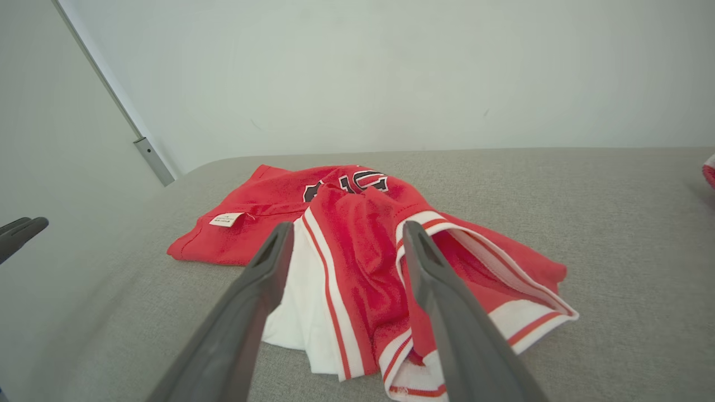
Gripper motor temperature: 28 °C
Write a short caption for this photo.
Gripper reaching toward crumpled sportswear
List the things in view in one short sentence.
A red and white garment lies on a grey surface in front of a pale wall, with dark gripper fingers in the foreground.
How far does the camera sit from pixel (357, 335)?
0.173 metres
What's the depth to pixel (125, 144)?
0.861 metres
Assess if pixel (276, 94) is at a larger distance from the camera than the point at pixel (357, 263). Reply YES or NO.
YES
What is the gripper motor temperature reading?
28 °C
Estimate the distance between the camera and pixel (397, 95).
0.536 metres
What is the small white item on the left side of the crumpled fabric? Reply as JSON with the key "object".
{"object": "label"}
